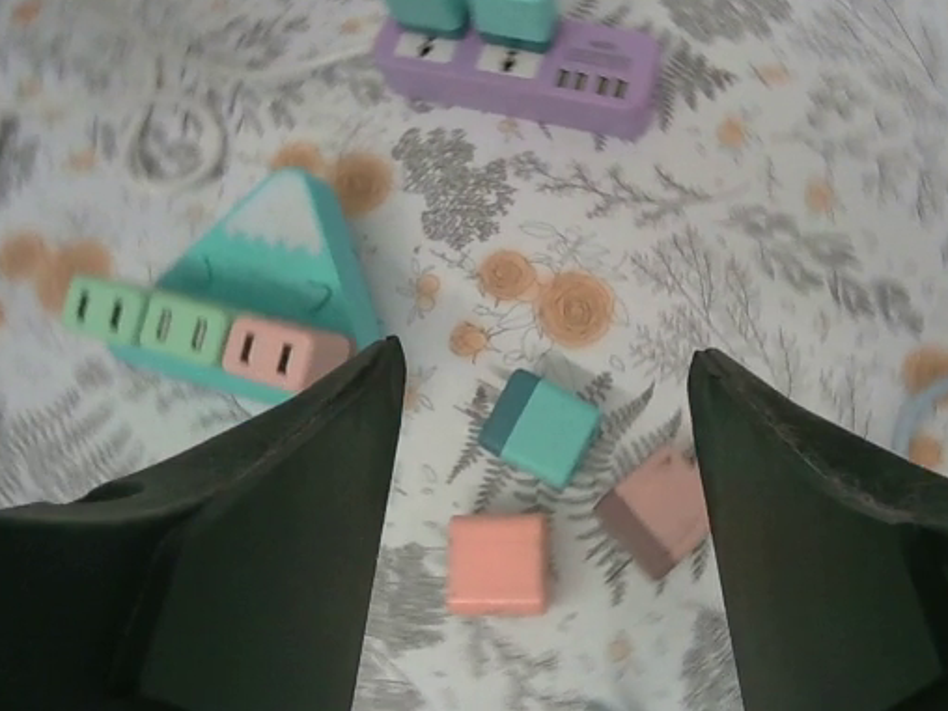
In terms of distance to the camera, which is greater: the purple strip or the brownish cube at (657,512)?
I'd go with the purple strip.

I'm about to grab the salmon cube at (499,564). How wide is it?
4.3 cm wide.

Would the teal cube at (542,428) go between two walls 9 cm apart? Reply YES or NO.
YES

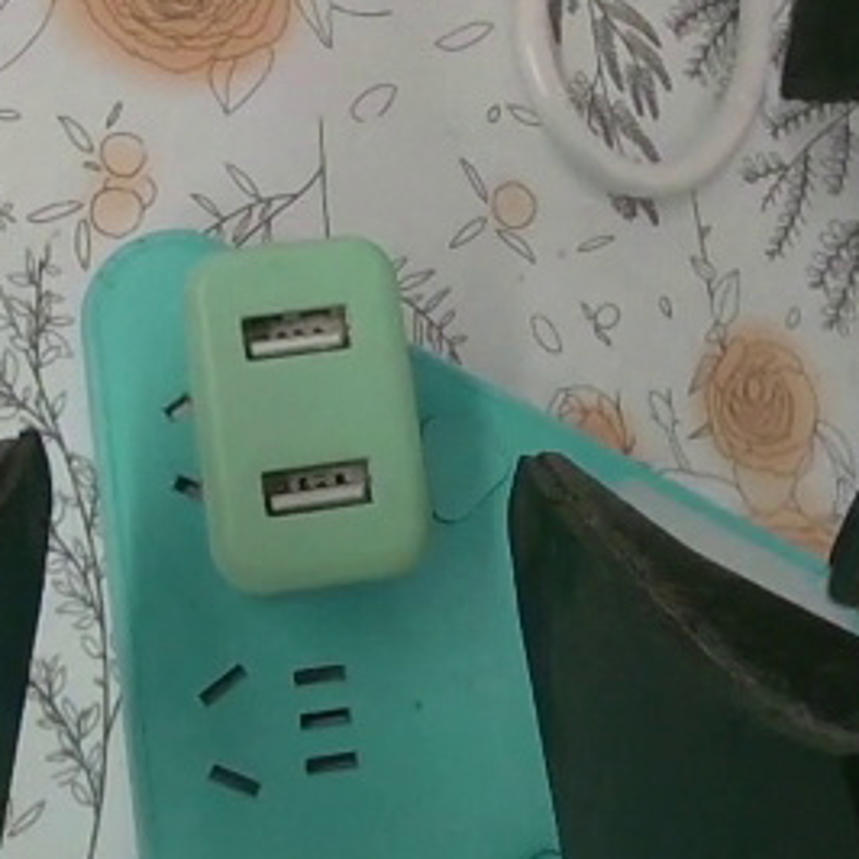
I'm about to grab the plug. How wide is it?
2.6 cm wide.

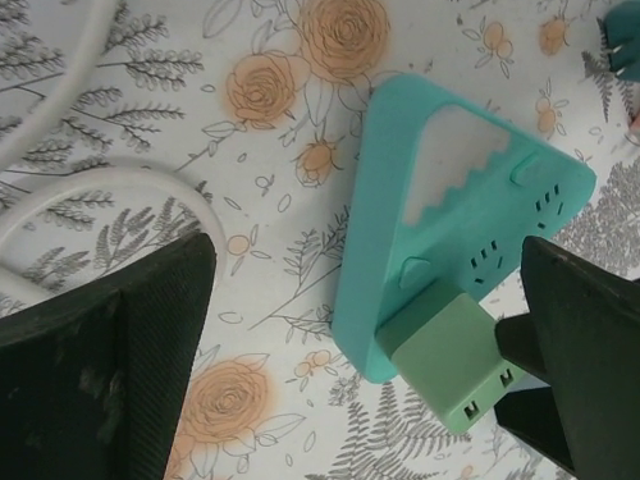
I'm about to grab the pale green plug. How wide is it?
4.9 cm wide.

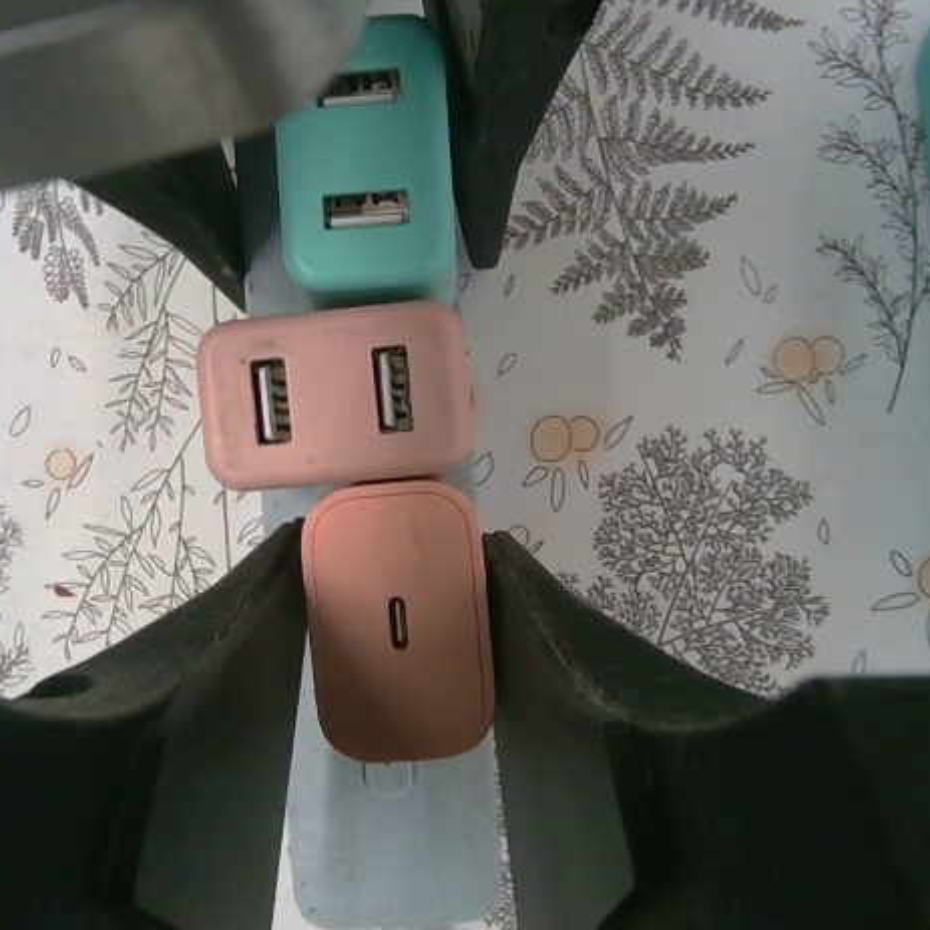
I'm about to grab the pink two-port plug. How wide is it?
2.5 cm wide.

